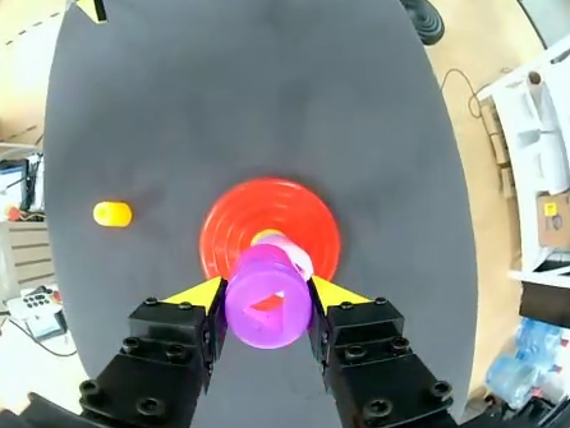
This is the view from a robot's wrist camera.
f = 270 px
What distance separates the spot at (226, 258) from the camera? Tell me briefly.

30.9 cm from the camera.

What depth does the camera see the spot at (128, 110) at? Tell me briefly.

It's roughly 32.1 cm from the lens.

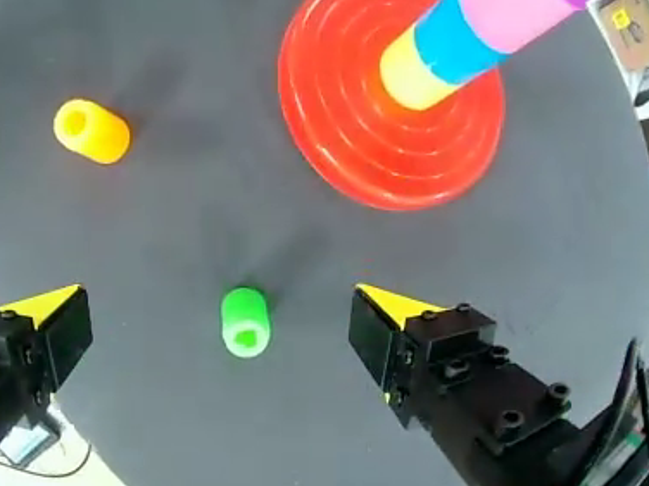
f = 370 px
What distance separates the spot at (113, 448) from the camera? Tell me briefly.

22.1 cm from the camera.

What depth does the camera see the spot at (283, 283) at? Tell me briefly.

It's roughly 23.0 cm from the lens.

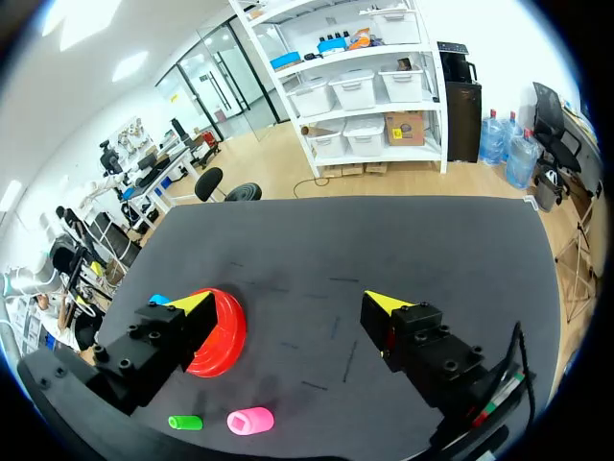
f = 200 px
What distance separates the spot at (446, 302) from the camera? Tell me briefly.

19.6 cm from the camera.

What depth does the camera see the spot at (381, 241) at? Tell me briefly.

It's roughly 30.4 cm from the lens.

